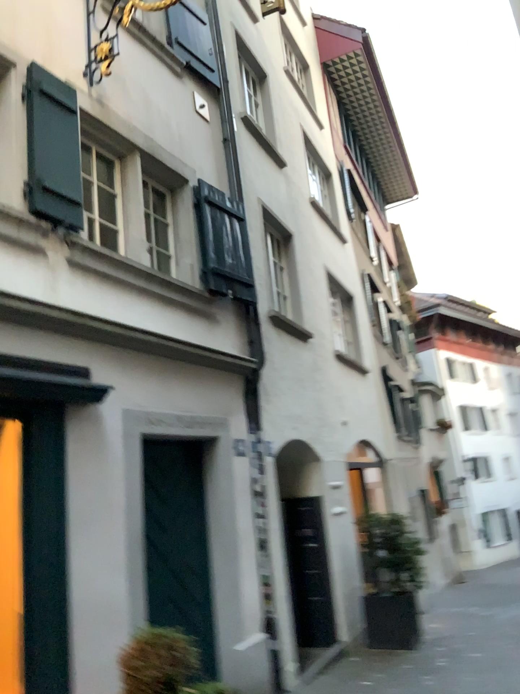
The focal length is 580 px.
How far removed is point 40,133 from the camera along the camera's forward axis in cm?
397

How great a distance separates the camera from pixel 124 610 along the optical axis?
3.79 m

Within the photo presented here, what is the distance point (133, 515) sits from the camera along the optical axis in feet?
13.3

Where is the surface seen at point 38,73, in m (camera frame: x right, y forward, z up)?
(-1.55, 4.08, 1.86)

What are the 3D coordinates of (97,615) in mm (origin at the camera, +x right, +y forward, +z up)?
(-997, 3596, -1702)

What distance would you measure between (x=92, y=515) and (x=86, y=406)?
0.69 meters

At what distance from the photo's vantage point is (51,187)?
391 cm

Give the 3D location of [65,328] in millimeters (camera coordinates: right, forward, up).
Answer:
(-1275, 3830, 76)

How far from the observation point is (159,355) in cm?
468

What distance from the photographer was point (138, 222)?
4996 mm

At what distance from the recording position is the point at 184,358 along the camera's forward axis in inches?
195

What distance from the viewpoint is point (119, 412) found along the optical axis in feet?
13.5

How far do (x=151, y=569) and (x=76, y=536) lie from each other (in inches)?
27.2

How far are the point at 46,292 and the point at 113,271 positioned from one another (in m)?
0.75

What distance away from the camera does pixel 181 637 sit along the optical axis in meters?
3.33
